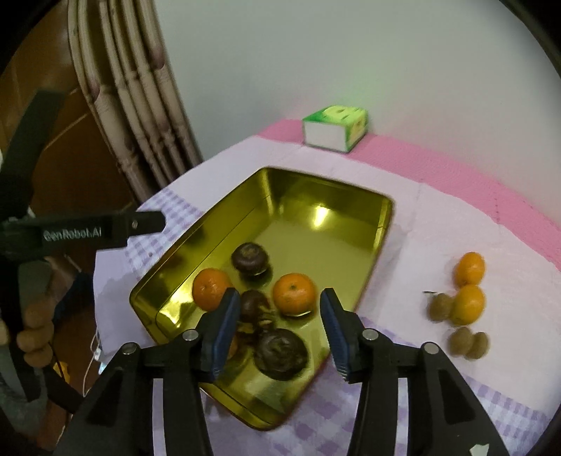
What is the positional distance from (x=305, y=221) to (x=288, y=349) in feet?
0.52

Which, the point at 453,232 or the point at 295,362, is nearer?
the point at 295,362

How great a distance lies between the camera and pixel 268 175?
281 mm

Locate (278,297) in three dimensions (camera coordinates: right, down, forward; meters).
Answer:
(0.000, 0.048, 0.173)

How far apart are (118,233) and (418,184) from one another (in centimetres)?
36.9

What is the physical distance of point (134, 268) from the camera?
0.26m

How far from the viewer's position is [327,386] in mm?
138

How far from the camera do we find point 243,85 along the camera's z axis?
0.56 m

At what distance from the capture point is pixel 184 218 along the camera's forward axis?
12.13 inches

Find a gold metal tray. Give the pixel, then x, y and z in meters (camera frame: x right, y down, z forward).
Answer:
(350, 207), at (0.084, -0.036, 0.243)

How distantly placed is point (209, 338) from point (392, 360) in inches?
2.80

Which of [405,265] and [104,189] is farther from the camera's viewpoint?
[104,189]

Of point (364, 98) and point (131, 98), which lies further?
point (131, 98)

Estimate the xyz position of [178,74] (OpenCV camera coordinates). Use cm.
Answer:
(-46.7, -75.8, 70.8)

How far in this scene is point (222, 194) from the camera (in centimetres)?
33.2

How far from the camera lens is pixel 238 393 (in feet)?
0.47

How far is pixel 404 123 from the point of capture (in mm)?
351

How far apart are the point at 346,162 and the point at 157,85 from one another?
3.292 ft
